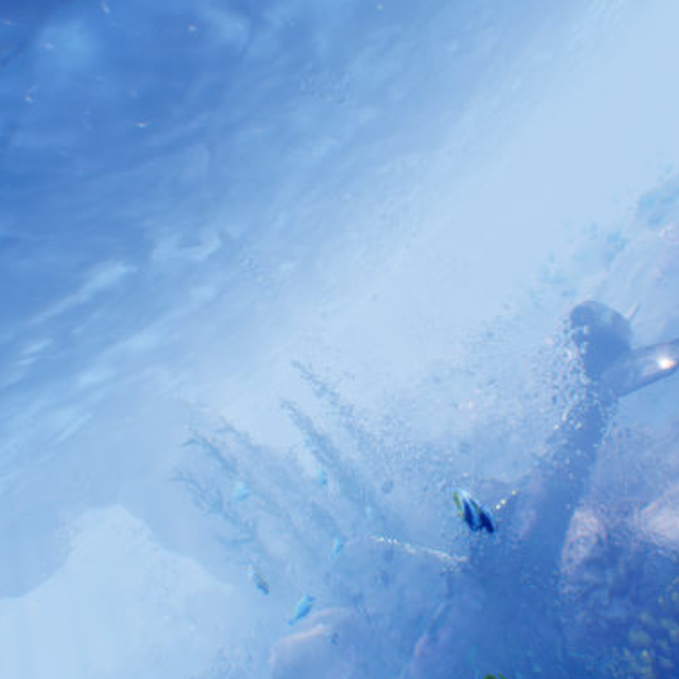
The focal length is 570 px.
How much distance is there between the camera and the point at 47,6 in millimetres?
8528

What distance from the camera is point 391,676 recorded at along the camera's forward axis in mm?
13976

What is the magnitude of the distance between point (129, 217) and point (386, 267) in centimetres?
4402

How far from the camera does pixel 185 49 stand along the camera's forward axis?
11.2 meters

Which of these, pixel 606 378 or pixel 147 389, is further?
pixel 147 389

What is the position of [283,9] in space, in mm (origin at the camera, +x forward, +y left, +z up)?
(12321, 1145, 7086)

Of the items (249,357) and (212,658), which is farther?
(249,357)

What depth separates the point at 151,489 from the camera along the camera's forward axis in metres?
31.7

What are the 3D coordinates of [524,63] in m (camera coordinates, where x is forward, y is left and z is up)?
(30.68, -10.28, 15.25)

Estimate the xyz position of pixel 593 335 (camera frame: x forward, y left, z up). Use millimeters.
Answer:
(13278, -6126, 89)

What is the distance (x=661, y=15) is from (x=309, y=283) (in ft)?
157

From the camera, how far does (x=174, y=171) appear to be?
14.6m

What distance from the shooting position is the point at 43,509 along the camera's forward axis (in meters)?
28.2

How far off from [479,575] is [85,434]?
74.0 ft

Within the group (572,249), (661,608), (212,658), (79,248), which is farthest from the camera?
(572,249)

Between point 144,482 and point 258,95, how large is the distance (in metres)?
25.1

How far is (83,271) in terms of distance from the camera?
50.8ft

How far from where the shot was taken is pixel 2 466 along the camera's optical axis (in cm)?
2357

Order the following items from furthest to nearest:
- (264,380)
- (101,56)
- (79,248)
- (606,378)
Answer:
(264,380) → (79,248) → (606,378) → (101,56)

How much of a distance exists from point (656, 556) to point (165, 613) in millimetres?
59785

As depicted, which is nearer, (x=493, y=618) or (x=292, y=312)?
(x=493, y=618)

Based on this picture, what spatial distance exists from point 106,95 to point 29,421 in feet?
48.5

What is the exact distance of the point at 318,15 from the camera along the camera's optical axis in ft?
43.8
